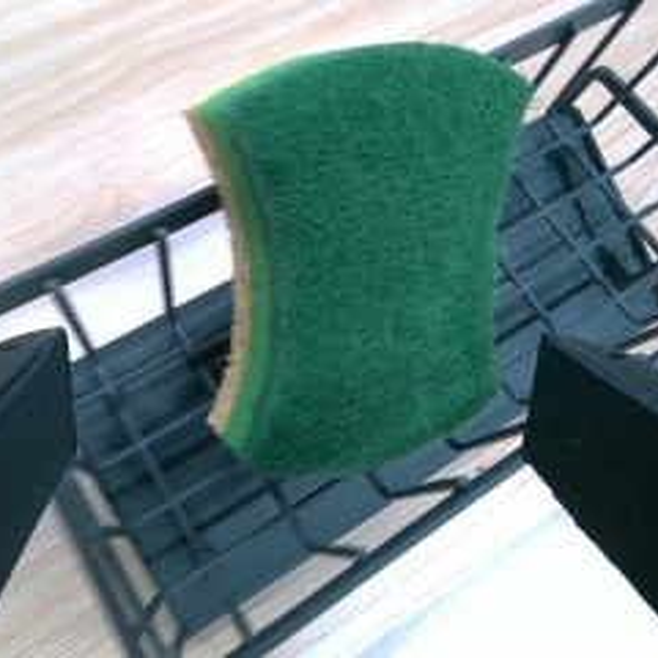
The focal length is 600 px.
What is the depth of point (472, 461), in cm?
22.7
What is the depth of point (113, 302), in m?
0.236
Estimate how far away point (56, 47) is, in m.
0.276
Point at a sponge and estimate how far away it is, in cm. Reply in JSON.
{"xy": [366, 253], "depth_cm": 13.0}
